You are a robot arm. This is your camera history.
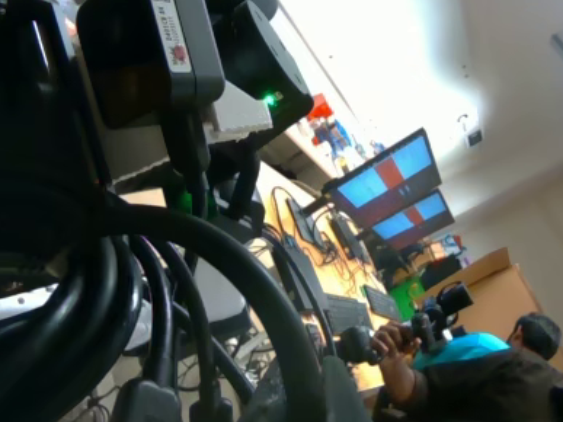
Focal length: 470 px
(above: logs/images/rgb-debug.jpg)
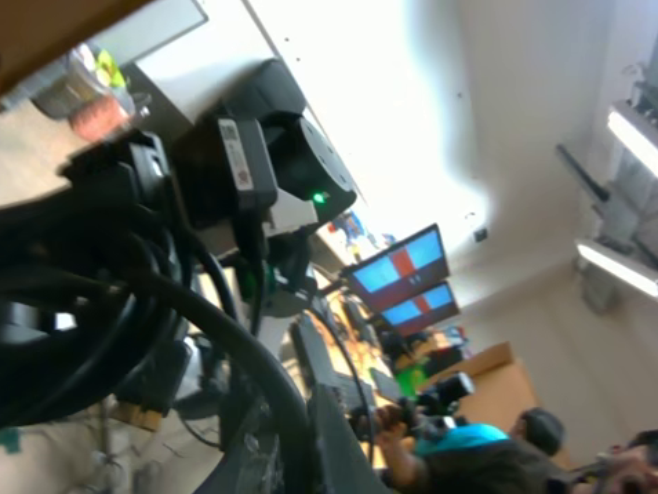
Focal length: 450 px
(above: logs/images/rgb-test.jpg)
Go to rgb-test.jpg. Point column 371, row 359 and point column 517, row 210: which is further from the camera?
point column 517, row 210

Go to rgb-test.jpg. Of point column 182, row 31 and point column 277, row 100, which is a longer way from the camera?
point column 277, row 100

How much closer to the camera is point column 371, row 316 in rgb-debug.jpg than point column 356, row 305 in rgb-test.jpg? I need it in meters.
0.46

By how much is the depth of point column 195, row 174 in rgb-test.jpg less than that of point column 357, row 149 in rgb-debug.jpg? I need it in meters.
3.50

